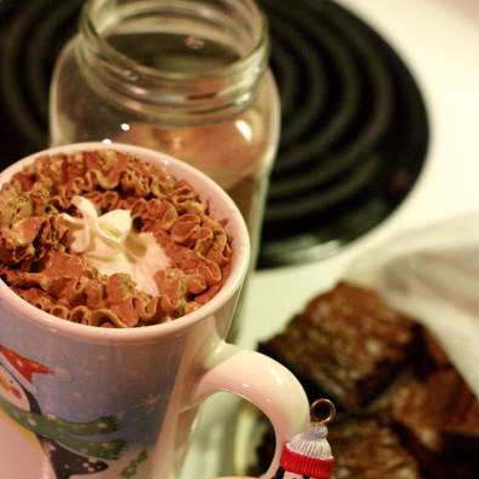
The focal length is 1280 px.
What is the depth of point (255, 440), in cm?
52.7
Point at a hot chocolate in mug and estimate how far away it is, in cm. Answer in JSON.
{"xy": [112, 403], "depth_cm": 41.3}
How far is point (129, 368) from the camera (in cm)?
40.5
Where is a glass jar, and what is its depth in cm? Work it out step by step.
Position in the image: (175, 87)
Opposite edges: (79, 34), (276, 142)
Size in pixels = sqrt((276 - 79)^2 + (142 - 34)^2) = 225 px
Physical size: about 9.1 cm
Depth = focal length * physical size / size in pixels = 1280 * 9.1 / 225 = 51.8 cm
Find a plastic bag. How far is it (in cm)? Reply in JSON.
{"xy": [459, 297], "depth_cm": 60.0}
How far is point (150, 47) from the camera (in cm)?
54.6
